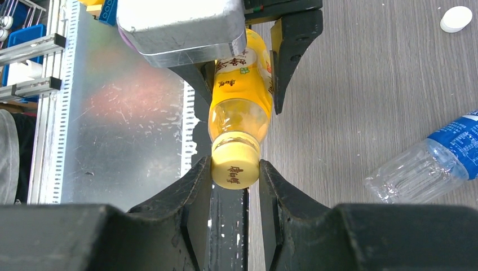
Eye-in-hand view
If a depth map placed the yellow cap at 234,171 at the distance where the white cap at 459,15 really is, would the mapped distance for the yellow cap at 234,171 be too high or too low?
too high
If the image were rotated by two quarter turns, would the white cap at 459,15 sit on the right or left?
left
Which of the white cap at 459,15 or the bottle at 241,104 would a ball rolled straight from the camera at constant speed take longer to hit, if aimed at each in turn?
the white cap
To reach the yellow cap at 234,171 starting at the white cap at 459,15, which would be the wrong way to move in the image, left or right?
right
